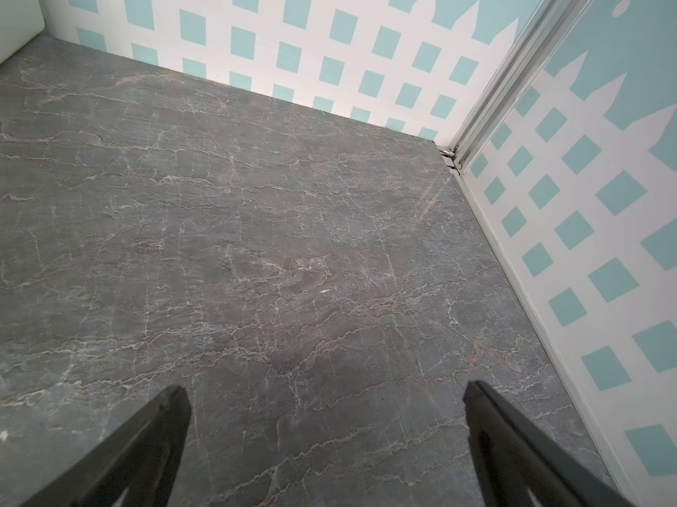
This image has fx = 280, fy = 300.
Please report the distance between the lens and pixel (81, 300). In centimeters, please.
16.1 cm
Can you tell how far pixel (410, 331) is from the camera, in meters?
0.225 m
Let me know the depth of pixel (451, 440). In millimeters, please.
186 mm
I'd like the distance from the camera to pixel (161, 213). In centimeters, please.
21.4 cm
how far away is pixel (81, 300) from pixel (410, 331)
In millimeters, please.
219 mm
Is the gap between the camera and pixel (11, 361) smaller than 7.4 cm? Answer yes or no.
no
